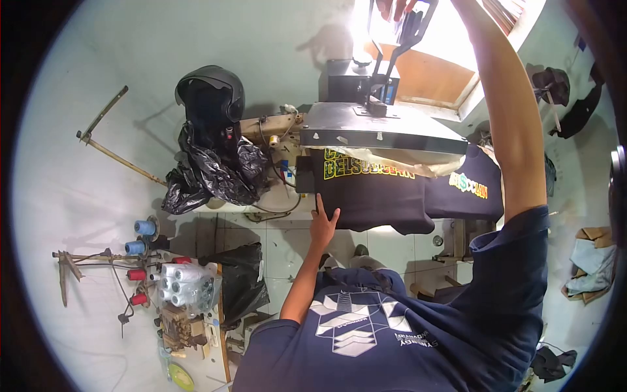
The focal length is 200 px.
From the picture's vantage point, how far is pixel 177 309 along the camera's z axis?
616mm

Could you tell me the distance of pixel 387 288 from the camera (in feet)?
1.600

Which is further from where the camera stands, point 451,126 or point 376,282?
point 451,126

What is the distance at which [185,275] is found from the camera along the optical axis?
60.7 cm

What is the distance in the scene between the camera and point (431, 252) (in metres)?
1.498

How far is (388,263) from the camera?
59.54 inches

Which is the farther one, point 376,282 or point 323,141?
point 376,282

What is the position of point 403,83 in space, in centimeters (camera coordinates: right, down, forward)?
(49.9, -67.4, 98.7)

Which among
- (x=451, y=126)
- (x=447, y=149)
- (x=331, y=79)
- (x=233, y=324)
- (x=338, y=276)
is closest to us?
(x=447, y=149)

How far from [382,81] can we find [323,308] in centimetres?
54.7

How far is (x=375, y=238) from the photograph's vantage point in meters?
1.558

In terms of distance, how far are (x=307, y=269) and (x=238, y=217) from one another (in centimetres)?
132.7

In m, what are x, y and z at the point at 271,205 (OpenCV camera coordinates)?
(-0.208, 0.040, 0.849)

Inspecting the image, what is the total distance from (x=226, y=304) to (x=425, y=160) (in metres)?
1.088

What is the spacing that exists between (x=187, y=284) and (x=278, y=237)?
3.228ft

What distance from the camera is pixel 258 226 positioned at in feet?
5.284

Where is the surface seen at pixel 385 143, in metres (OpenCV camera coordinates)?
(0.131, -0.105, 0.374)

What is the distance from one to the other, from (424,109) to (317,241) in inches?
37.72

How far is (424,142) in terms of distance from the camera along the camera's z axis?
362 millimetres

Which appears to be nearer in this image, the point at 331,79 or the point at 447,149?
the point at 447,149

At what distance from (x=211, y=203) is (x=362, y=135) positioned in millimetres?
601

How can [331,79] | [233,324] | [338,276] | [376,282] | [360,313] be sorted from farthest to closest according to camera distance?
1. [233,324]
2. [331,79]
3. [338,276]
4. [376,282]
5. [360,313]

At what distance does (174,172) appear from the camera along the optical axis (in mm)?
604
